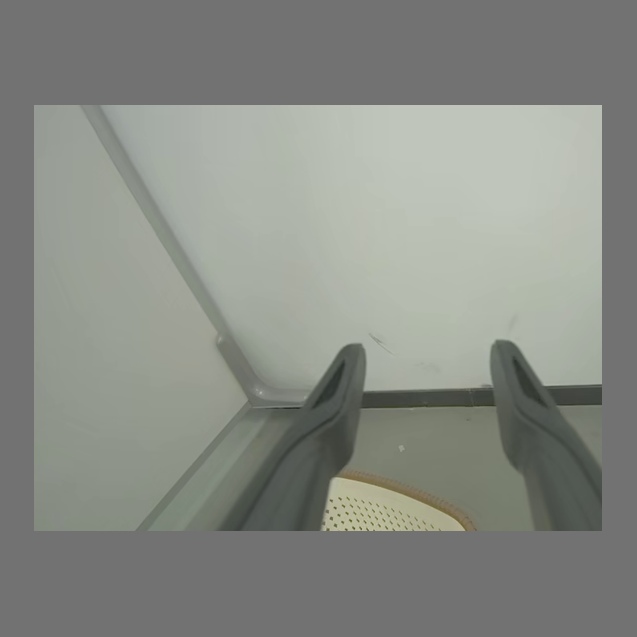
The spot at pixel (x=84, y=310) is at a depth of twenty-seven inches.
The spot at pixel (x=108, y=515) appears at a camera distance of twenty-six inches.
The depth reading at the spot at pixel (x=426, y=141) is twenty inches.
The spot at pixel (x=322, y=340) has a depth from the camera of thirty-one inches.
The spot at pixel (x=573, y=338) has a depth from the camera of twenty-one inches.
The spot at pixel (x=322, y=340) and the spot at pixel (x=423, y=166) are fifteen inches apart.
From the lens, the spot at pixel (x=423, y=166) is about twenty inches away.
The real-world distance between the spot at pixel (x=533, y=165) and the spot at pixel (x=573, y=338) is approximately eleven inches.
